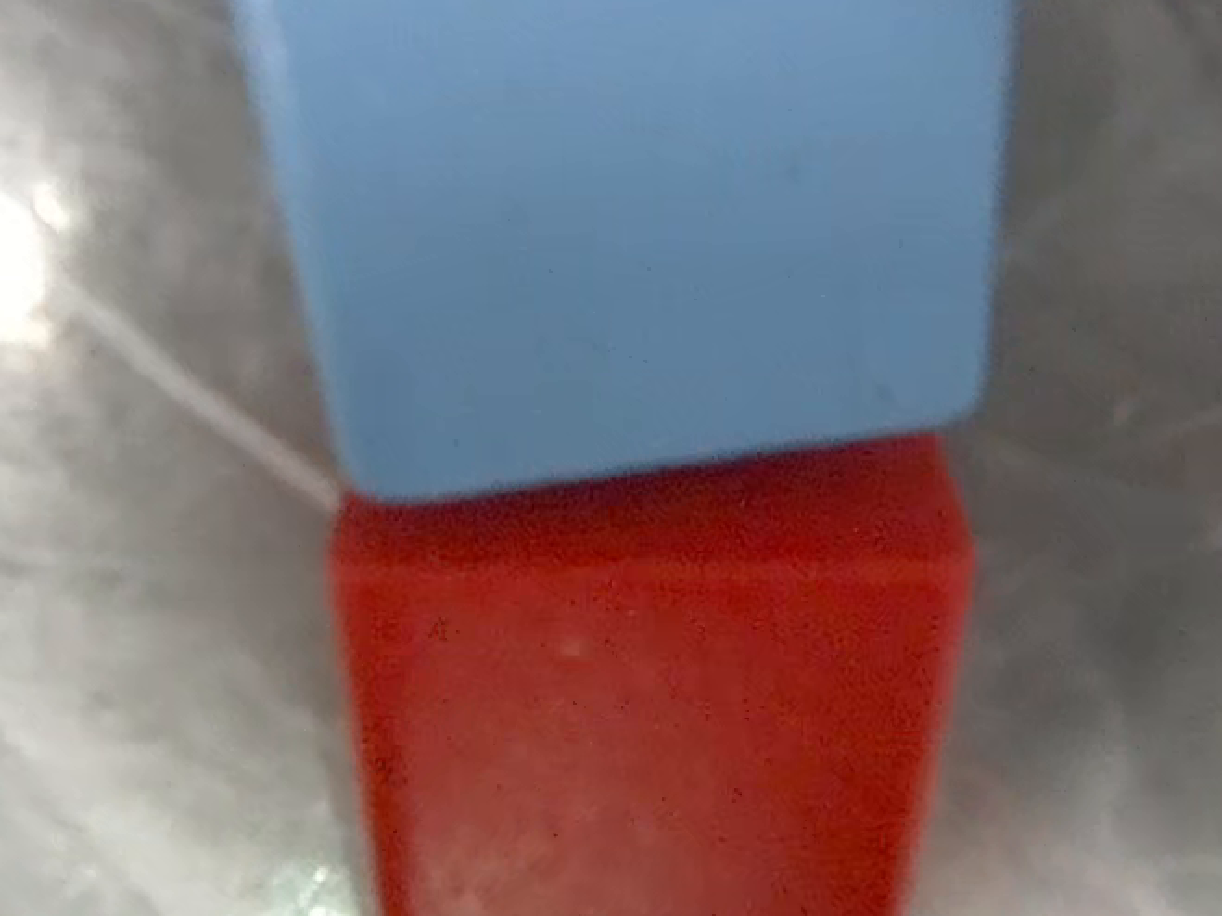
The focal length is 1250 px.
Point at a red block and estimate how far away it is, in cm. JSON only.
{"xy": [644, 664], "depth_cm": 6.0}
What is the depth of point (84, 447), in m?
0.069
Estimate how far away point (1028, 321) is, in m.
0.073
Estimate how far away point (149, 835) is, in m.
0.083
